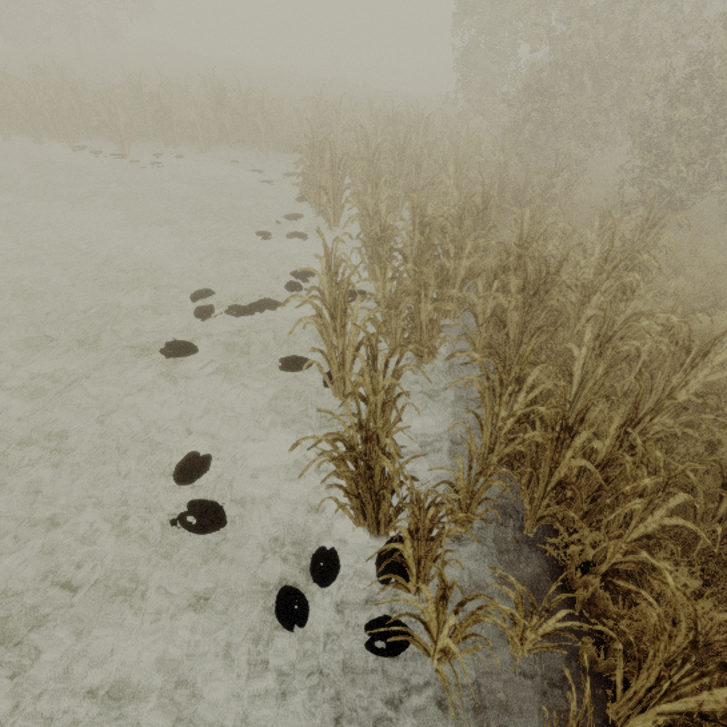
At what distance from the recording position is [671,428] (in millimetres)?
4847

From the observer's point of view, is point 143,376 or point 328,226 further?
point 328,226

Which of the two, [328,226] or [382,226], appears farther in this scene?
[328,226]

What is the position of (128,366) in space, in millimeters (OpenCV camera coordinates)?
(-3487, 38, 6319)

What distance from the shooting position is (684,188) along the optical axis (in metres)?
10.3

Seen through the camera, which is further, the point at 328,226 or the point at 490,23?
the point at 490,23

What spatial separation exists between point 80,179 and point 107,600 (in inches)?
480

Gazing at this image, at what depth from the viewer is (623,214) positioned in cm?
1127

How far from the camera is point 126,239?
943 cm

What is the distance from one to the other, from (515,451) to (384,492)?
1357 mm

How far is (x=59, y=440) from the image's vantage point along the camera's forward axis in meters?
5.22

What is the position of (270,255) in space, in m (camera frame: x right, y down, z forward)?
(-2.04, -2.35, 9.26)

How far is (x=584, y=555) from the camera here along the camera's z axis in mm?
3737

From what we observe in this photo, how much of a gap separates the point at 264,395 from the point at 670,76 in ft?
37.1

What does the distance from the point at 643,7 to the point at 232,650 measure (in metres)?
16.0

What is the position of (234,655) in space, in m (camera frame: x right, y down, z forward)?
(-1.09, 2.45, 3.58)

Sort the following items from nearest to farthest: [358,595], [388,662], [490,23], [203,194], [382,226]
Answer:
1. [388,662]
2. [358,595]
3. [382,226]
4. [203,194]
5. [490,23]

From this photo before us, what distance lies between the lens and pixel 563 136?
1265 cm

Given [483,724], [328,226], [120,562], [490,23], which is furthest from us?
[490,23]

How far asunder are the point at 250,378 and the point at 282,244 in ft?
14.7

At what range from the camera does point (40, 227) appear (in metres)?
9.58

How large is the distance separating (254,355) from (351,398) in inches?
76.9

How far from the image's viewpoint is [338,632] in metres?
3.67
